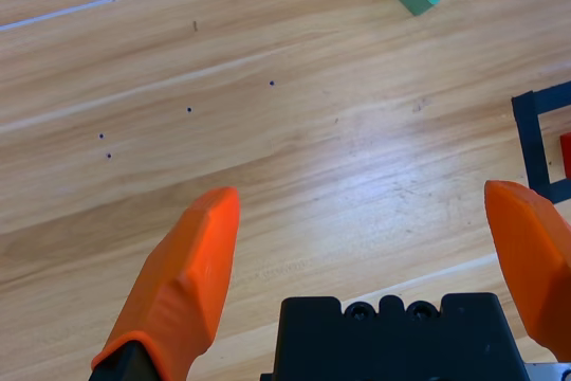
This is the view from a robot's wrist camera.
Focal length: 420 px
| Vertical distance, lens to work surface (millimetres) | 336 |
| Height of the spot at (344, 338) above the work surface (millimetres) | 271 |
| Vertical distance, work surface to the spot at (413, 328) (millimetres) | 271 |
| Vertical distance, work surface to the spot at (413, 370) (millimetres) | 279 |
